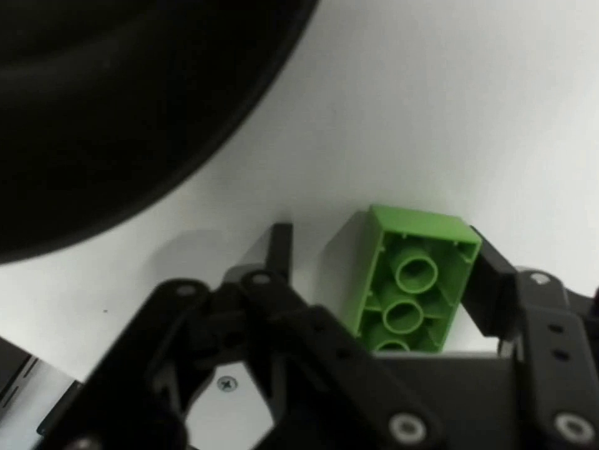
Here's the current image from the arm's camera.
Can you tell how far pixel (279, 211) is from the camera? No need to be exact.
about 18 cm

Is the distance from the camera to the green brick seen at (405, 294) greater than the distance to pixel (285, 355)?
yes

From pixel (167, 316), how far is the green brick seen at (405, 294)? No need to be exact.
about 8 cm

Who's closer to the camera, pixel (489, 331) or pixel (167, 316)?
pixel (167, 316)

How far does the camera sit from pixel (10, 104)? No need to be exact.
about 14 cm

